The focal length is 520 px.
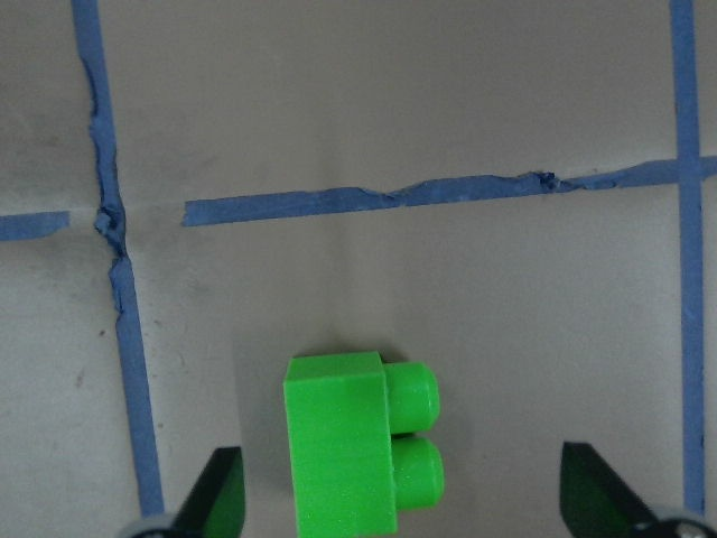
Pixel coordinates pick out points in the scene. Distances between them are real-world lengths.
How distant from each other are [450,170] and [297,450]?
124 mm

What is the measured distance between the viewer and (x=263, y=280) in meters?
0.215

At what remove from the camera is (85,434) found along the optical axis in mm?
219

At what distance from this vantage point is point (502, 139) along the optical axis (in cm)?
21.2

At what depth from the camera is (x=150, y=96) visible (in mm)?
205

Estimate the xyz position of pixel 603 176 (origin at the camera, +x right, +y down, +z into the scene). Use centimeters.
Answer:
(10.0, -3.8, 21.5)

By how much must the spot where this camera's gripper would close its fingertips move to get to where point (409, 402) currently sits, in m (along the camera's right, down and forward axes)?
(0.007, -0.007, 0.036)

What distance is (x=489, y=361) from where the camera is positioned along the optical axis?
0.222 metres

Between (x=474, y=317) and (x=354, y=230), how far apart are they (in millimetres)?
63

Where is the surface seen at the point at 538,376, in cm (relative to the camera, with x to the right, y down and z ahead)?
(7.6, 4.6, 22.4)

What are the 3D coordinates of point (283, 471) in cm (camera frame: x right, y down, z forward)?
(-3.3, 8.7, 22.4)

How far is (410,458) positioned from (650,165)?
154mm

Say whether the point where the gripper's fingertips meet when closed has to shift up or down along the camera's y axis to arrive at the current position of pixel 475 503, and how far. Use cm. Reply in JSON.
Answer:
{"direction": "down", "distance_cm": 4.6}

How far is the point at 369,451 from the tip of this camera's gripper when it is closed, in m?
0.033

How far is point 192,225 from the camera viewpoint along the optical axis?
8.31 inches

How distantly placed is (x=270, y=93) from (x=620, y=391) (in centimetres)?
19.3

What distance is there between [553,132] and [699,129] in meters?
0.061

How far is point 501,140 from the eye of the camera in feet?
0.696

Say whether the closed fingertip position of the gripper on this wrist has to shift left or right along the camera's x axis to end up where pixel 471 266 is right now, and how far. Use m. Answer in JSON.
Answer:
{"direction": "right", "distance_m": 0.034}

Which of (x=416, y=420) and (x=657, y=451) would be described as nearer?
(x=416, y=420)

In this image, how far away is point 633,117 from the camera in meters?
0.213

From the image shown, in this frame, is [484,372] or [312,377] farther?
[484,372]

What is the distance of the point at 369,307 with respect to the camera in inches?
8.57

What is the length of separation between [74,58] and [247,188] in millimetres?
83
